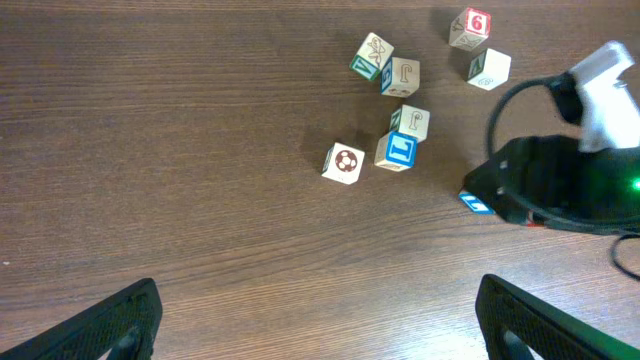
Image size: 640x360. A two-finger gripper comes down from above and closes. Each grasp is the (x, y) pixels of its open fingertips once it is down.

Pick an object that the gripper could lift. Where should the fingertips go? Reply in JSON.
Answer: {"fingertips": [[374, 128], [420, 154]]}

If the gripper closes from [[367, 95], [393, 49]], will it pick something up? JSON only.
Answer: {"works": true}

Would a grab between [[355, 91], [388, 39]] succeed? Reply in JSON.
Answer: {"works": true}

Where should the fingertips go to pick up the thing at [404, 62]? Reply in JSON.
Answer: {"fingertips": [[371, 96], [393, 53]]}

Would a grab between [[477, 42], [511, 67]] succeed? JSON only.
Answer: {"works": false, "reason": "slips"}

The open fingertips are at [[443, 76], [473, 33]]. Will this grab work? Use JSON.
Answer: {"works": false, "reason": "misses"}

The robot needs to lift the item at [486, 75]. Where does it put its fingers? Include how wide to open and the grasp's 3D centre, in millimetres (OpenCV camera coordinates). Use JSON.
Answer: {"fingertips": [[466, 60], [499, 87]], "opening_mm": 51, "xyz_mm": [190, -124, 377]}

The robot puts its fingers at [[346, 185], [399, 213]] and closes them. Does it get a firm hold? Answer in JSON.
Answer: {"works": false, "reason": "finger_hits_object"}

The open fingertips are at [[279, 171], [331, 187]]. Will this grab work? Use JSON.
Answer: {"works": false, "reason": "finger_hits_object"}

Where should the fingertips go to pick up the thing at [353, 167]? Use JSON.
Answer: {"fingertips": [[313, 159], [363, 175]]}

